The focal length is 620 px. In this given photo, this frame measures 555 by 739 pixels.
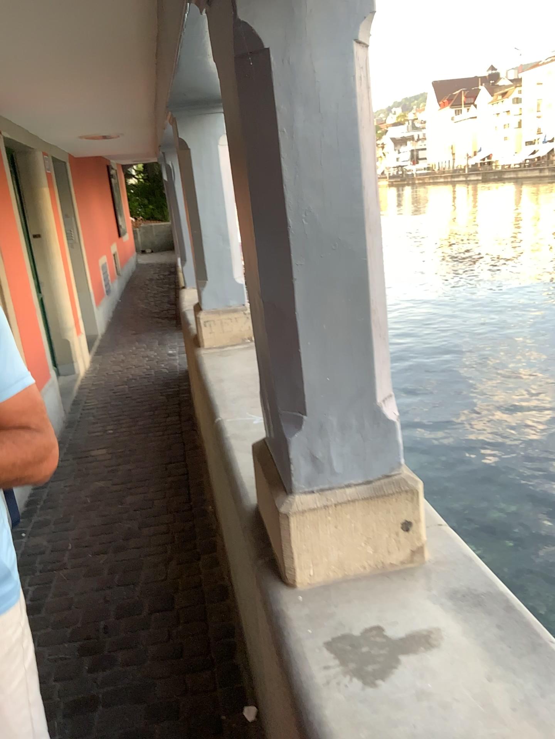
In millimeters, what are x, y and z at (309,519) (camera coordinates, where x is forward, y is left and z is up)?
(1151, -57, -284)

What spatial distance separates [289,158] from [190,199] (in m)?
2.14

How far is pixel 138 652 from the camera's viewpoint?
6.74 ft

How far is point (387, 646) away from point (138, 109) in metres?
4.05

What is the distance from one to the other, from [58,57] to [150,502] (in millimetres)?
2098

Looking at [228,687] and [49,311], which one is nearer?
[228,687]

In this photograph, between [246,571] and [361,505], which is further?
[246,571]

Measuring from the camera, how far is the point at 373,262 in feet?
3.49

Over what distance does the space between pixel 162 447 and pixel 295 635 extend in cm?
281

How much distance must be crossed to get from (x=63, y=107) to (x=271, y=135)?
11.0 ft

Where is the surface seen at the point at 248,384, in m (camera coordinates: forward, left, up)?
(2.39, 0.12, -0.06)

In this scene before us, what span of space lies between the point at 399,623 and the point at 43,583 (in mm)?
1872

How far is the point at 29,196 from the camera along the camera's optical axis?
4312 mm

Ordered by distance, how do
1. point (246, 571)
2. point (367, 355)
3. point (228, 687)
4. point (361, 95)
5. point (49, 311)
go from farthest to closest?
1. point (49, 311)
2. point (228, 687)
3. point (246, 571)
4. point (367, 355)
5. point (361, 95)

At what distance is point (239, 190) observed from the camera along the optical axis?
1.15 m

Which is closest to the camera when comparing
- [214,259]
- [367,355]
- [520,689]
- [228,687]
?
[520,689]

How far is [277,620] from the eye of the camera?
111cm

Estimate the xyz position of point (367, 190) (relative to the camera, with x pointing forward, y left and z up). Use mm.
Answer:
(1029, -147, 294)

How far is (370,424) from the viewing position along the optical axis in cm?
115

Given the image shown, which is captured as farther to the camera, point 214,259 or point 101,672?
point 214,259

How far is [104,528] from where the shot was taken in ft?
9.41

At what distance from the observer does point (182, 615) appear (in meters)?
2.22

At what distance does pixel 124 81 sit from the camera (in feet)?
10.9
